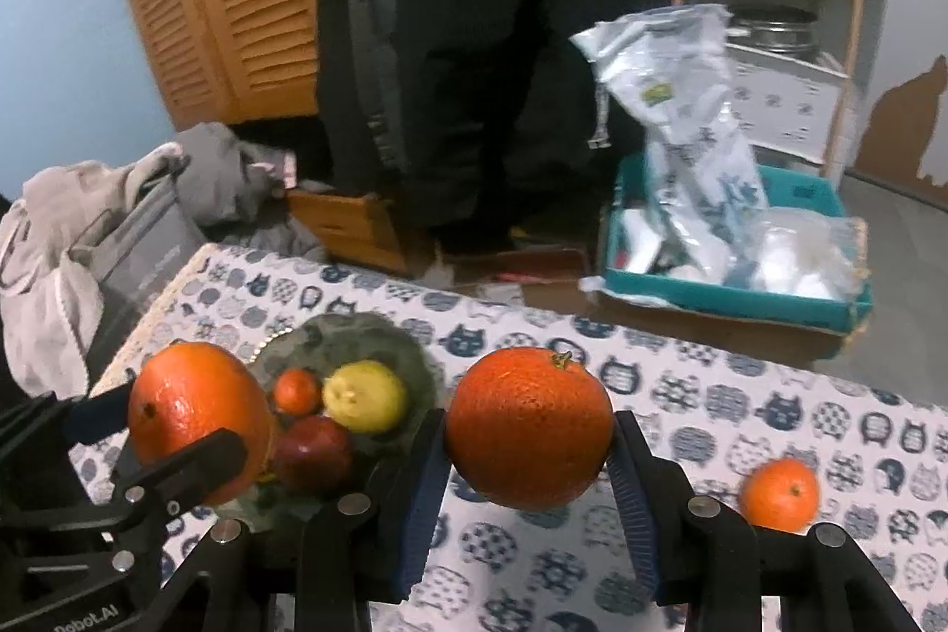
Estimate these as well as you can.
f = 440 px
Horizontal move in the image needed to bring the fruit at (529,425) to the smaller orange at (783,493): right.
the depth move for the smaller orange at (783,493) to reach the fruit at (529,425), relative to the camera, is closer
